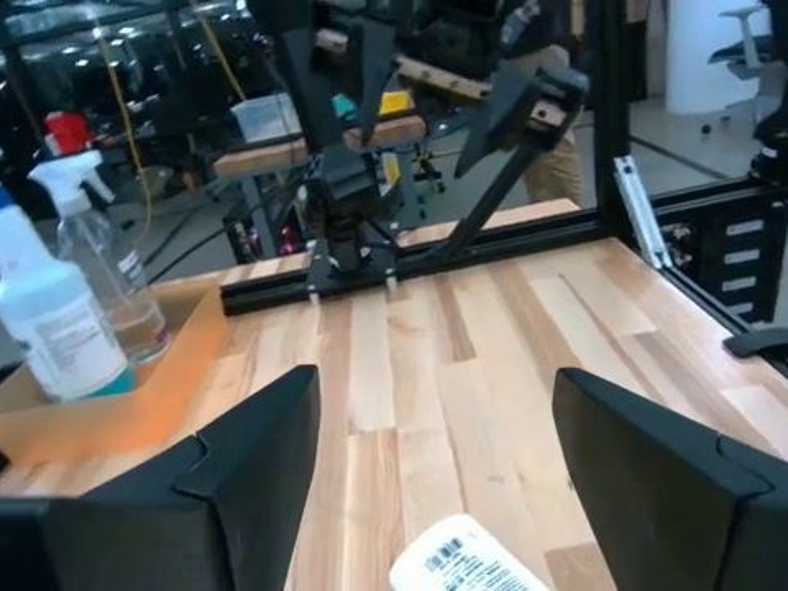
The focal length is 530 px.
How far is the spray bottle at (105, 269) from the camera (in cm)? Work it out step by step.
Real span ≈ 25.2 cm
Endpoints: (61, 158), (142, 362)
Span in pixels = √((142 - 61)² + (362 - 158)²) = 219 px
Distance = focal length · real span / span in pixels = 530 · 25.2 / 219 = 61.0 cm
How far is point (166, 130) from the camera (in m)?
4.42
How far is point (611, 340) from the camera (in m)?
0.52
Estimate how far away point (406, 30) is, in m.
0.34
